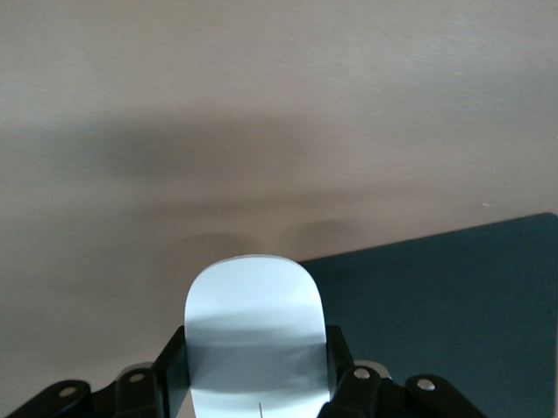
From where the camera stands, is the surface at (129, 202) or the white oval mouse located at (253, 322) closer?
The white oval mouse located at (253, 322).
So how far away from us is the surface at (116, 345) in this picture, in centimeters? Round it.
21 centimeters.
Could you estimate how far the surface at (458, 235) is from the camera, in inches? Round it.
8 inches.
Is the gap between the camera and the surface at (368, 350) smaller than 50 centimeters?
Yep.
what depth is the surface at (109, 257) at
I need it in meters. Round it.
0.19 meters.
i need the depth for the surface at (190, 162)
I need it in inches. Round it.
7 inches.
